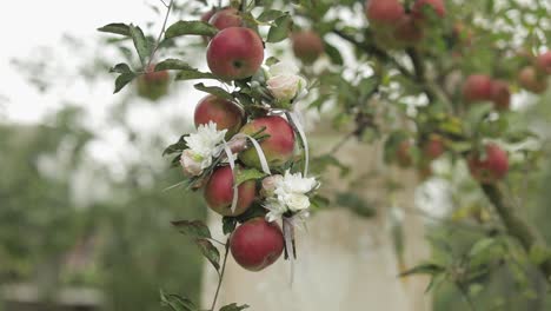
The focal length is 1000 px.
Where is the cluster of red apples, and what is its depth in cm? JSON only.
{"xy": [232, 118], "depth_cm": 130.4}
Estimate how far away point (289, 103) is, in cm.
129.6
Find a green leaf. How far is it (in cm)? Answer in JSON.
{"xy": [190, 28], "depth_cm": 130.3}
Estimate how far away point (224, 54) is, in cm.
127.8
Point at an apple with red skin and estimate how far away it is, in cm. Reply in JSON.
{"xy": [234, 53], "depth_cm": 127.4}
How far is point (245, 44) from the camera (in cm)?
127.9
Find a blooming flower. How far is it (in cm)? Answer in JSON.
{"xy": [287, 193], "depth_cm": 122.6}
